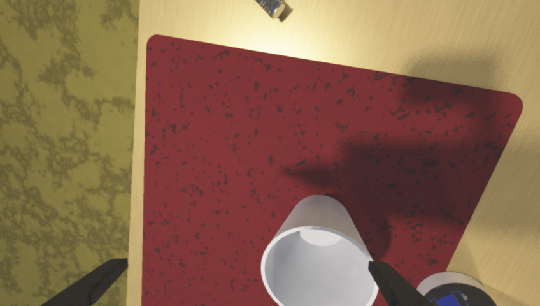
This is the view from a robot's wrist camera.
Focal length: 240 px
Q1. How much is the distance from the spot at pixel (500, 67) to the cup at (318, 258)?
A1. 23.7 centimeters

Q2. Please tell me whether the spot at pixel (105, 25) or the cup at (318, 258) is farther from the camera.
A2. the spot at pixel (105, 25)

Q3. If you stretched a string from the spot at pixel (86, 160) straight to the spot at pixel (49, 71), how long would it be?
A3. 43.2 centimeters

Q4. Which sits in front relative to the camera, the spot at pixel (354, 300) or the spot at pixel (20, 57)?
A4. the spot at pixel (354, 300)

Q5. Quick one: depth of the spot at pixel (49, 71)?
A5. 111.3 centimeters

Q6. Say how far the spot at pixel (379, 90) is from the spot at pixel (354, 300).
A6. 18.4 centimeters

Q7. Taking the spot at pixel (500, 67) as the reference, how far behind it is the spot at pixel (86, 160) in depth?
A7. 99.7 centimeters

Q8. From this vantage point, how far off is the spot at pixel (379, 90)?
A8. 22.6 centimeters

